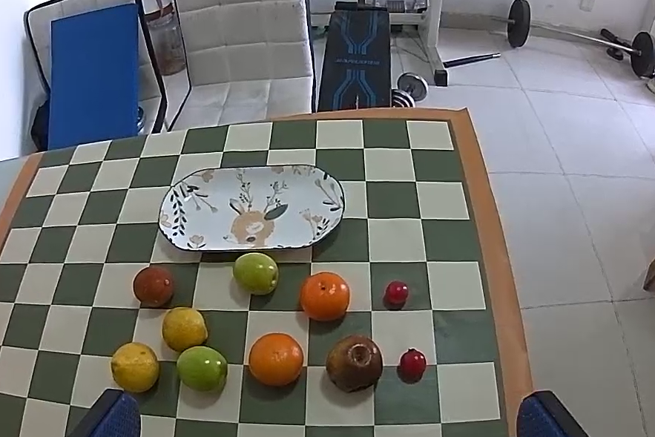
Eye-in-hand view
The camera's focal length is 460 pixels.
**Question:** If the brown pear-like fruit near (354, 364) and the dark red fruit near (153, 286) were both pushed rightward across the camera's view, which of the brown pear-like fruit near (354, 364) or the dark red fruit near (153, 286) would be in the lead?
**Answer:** the brown pear-like fruit

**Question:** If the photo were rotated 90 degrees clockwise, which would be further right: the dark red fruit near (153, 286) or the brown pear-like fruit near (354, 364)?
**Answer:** the dark red fruit

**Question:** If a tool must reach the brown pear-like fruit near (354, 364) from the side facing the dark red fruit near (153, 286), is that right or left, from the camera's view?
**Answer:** left

